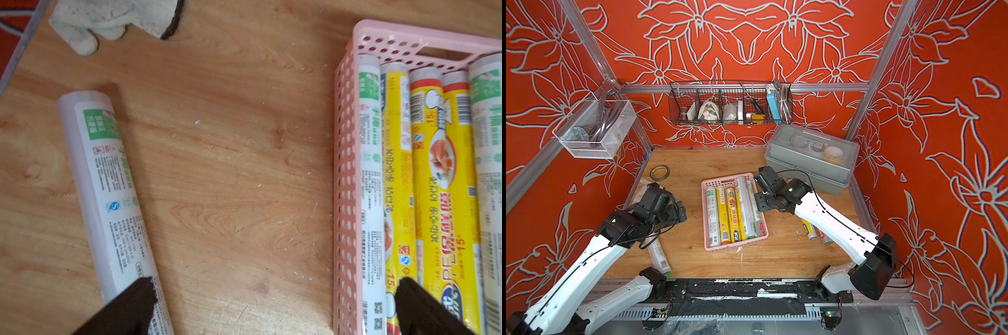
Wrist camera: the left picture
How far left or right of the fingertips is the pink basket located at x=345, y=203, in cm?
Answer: The horizontal offset in the image from the tool tip to the pink basket located at x=345, y=203 is 8 cm to the right.
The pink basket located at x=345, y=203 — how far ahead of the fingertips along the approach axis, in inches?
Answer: The axial distance from the jaws to the pink basket located at x=345, y=203 is 6 in.
